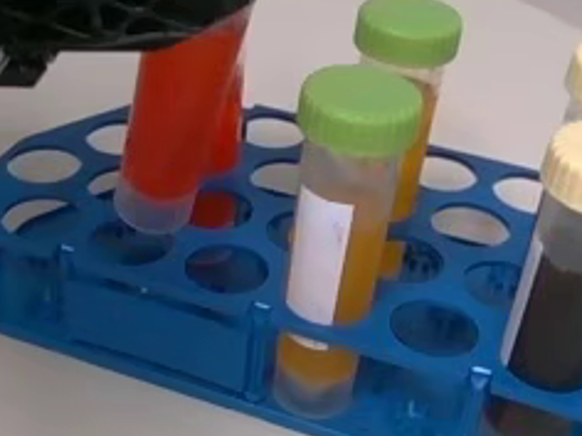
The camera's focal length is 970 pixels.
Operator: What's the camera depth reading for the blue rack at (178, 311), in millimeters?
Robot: 319 millimeters.
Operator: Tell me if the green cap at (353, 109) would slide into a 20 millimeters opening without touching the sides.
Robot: No.
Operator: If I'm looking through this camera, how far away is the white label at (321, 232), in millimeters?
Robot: 271 millimeters.
